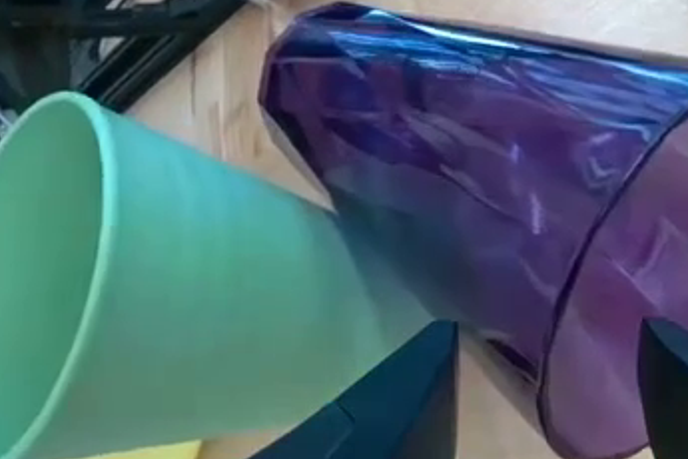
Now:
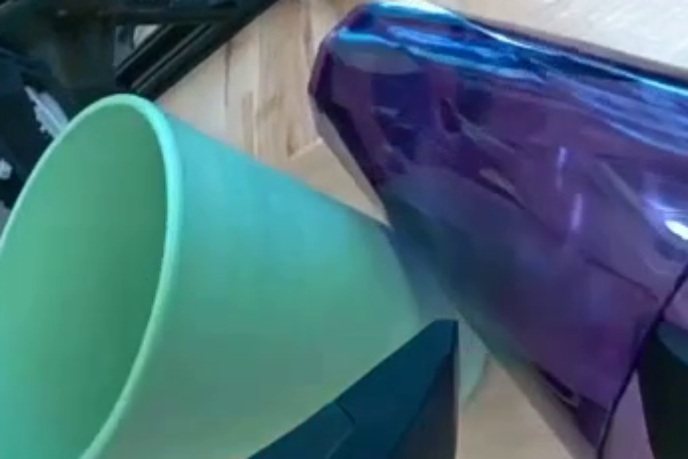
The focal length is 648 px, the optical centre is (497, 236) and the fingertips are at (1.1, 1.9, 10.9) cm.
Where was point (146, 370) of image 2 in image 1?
[82, 361]
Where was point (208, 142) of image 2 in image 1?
[151, 136]
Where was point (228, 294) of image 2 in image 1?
[168, 284]
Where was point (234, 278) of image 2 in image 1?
[173, 268]
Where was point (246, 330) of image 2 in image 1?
[185, 316]
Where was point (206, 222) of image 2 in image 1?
[143, 211]
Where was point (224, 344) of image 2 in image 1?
[163, 330]
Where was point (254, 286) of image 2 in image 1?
[195, 275]
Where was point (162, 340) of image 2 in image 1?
[98, 330]
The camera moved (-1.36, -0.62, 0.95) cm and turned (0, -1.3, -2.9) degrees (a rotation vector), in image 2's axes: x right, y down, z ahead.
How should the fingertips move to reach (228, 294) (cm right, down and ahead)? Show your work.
Match in image 1: (168, 284)
Lens distortion: small
Corrected for the turn = (168, 284) rotated by (0, 1.3, 2.9) degrees = (184, 267)
Disparity in x = 184 - 228 = -44 px
Pixels from centre = 184 - 497 = -313 px
Depth = (focal length · move right - pixels from centre · move ahead) / disparity = (648 · (-1.36) - (-313) · 0.95) / (-44) = (-881.28 - (-297.35)) / (-44) = -583.93 / (-44) = 13.3 cm
Right of the camera = (x - centre x) · depth / focal length = (228 - 497) · 13.3 / 648 = -5.5 cm
Down from the camera = (y - centre y) · depth / focal length = (294 - 236) · 13.3 / 648 = 1.2 cm
Offset = (right, down, depth) - fingertips = (-5.5, 1.2, 13.3) - (1.1, 1.9, 10.9) = (-6.6, -0.7, 2.4) cm
Between the fingers? no
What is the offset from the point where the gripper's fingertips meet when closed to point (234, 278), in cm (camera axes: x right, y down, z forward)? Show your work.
Match in image 1: (173, 268)
Lens distortion: small
Corrected for the turn = (173, 268) rotated by (0, 1.3, 2.9) degrees = (190, 252)
Disparity in x = 190 - 234 = -44 px
Pixels from centre = 190 - 497 = -307 px
Depth = (focal length · move right - pixels from centre · move ahead) / disparity = (648 · (-1.36) - (-307) · 0.95) / (-44) = (-881.28 - (-291.65)) / (-44) = -589.63 / (-44) = 13.4 cm
Right of the camera = (x - centre x) · depth / focal length = (234 - 497) · 13.4 / 648 = -5.4 cm
Down from the camera = (y - centre y) · depth / focal length = (278 - 236) · 13.4 / 648 = 0.9 cm
Offset = (right, down, depth) - fingertips = (-5.4, 0.9, 13.4) - (1.1, 1.9, 10.9) = (-6.5, -1.0, 2.5) cm
Between the fingers? no
